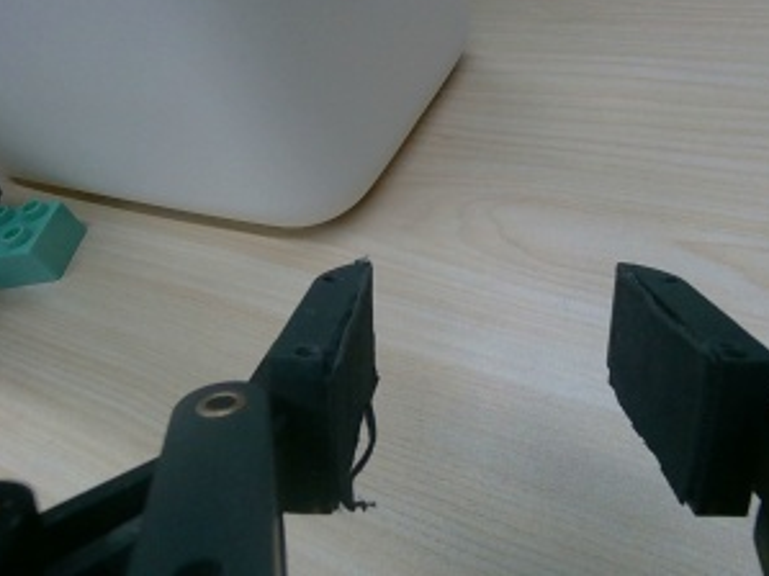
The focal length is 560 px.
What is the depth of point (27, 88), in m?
0.205
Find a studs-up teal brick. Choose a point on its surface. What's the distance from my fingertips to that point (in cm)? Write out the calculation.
Where the fingertips would meet: at (487, 309), depth: about 11.2 cm
Studs-up teal brick: at (19, 253), depth: about 22.4 cm
Ahead = object depth - fingertip depth = 22.4 - 11.2 = 11.2 cm
Right of the fingertips: about -18.0 cm
Down from the fingertips: about -1.5 cm
Distance = sqrt(ahead^2 + right^2 + down^2) = sqrt(11.2^2 + (-18.0)^2 + (-1.5)^2) = 21.3 cm
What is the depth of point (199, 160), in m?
0.200
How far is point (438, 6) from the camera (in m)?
0.241
